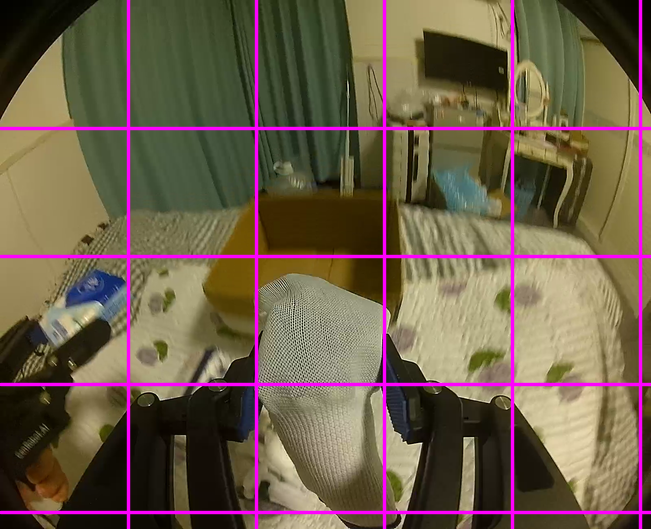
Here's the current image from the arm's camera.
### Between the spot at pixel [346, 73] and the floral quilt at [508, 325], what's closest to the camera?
the floral quilt at [508, 325]

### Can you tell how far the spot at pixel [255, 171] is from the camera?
about 78.9 in

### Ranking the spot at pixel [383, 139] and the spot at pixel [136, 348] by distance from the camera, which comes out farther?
the spot at pixel [383, 139]

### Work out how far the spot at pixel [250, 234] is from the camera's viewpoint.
about 14.3 in

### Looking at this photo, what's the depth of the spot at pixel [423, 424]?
about 2.4 in

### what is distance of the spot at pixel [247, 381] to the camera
about 3.2 in

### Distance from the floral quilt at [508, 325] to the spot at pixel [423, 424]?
about 11.2 in

